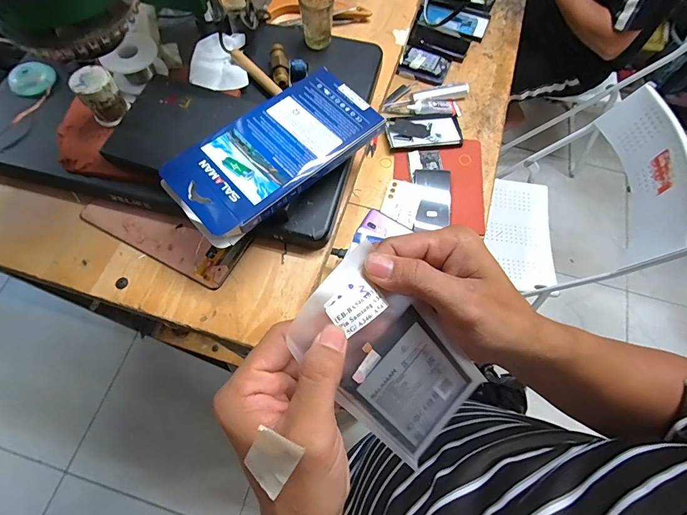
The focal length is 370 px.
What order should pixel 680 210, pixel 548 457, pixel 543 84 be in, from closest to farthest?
pixel 548 457
pixel 680 210
pixel 543 84

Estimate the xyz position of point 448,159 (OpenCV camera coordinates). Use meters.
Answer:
(0.241, -0.225, 0.845)

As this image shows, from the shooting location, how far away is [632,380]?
266 millimetres

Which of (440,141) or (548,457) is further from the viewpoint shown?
(440,141)

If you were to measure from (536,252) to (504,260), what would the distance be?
0.093m

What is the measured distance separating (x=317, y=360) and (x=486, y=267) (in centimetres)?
11.4

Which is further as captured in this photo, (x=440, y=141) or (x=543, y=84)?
(x=543, y=84)

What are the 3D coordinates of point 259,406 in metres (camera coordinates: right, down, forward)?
(-0.043, 0.077, 0.190)

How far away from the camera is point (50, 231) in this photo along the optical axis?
343 mm

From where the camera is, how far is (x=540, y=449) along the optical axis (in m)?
0.284

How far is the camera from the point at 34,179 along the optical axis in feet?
1.175

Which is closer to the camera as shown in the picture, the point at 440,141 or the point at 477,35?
the point at 440,141

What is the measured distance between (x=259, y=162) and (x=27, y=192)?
241 mm

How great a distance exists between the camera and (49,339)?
1363mm

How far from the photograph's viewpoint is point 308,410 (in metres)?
0.175

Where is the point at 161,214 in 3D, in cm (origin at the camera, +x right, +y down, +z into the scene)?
(-17.1, -4.1, 34.7)

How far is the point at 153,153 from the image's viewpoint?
326 mm

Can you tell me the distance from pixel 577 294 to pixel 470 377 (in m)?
1.457

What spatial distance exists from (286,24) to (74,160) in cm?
28.6

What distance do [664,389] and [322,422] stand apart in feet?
0.871

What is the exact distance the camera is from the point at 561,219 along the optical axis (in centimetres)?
152.0

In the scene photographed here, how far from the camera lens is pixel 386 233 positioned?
0.777m

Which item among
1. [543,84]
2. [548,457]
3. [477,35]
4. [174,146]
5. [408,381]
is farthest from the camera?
[543,84]
